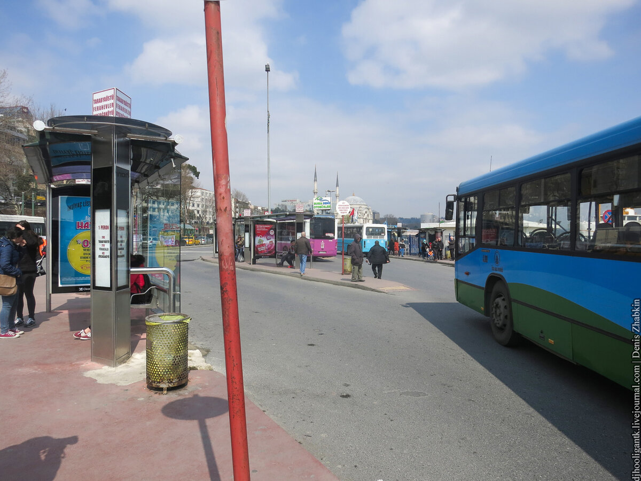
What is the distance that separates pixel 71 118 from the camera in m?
5.64

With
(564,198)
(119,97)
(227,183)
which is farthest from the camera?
(119,97)

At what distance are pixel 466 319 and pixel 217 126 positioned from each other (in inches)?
343

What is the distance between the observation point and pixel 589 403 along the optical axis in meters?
4.96

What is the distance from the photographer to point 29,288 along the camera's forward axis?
26.9 feet

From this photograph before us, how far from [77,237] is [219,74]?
7807 millimetres

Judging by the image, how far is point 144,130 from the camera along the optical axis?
6.02 metres

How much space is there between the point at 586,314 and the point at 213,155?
4462 millimetres

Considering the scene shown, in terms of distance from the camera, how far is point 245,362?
21.6ft

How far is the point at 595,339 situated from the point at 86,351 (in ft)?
21.9

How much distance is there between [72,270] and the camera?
8.77 m

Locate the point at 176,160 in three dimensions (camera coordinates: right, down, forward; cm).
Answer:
(-222, -123, 699)

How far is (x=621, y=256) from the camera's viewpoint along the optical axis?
4422 millimetres

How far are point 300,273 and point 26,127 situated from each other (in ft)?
78.0

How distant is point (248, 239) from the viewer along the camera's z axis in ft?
86.6

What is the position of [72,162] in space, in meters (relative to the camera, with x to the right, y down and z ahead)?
(-4.23, -1.34, 7.73)

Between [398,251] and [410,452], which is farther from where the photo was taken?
[398,251]

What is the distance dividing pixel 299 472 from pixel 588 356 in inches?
135

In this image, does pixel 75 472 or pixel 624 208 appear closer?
pixel 75 472

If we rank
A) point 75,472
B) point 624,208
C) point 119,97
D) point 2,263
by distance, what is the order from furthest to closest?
point 119,97, point 2,263, point 624,208, point 75,472

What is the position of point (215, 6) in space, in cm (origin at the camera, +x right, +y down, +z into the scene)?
(-54, -120, 232)

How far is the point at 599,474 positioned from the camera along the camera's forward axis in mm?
3486

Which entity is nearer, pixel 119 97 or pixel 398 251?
pixel 119 97
